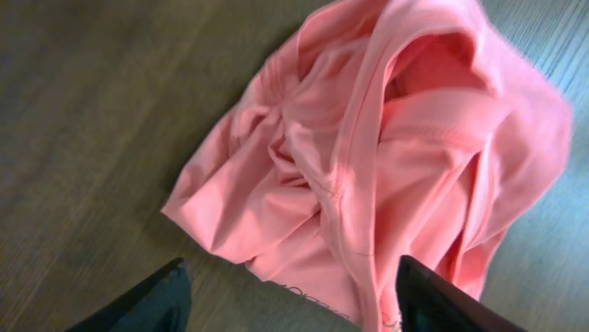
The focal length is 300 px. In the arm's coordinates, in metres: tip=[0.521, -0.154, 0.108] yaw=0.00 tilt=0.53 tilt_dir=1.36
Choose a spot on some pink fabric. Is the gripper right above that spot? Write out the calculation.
Pink fabric: at (385, 150)
Where the gripper would land: (278, 235)
Error right in the image ~ 0.044 m
Error up in the image ~ 0.043 m
Image right, in the arm's axes = (cos(yaw), sin(yaw)) = (cos(0.00), sin(0.00)) = (1.000, 0.000)
Image up, in the arm's axes = (-sin(yaw), cos(yaw)) = (0.000, 1.000)
Move = error right * image right + error up * image up = 0.044 * (1.000, 0.000) + 0.043 * (0.000, 1.000) = (0.044, 0.043) m
Goal = tip + move = (0.521, -0.154) + (0.044, 0.043) = (0.565, -0.111) m
Length of the move = sqrt(0.044**2 + 0.043**2) = 0.062 m
Lined up (within 0.02 m)? 0.062 >= 0.02, so no
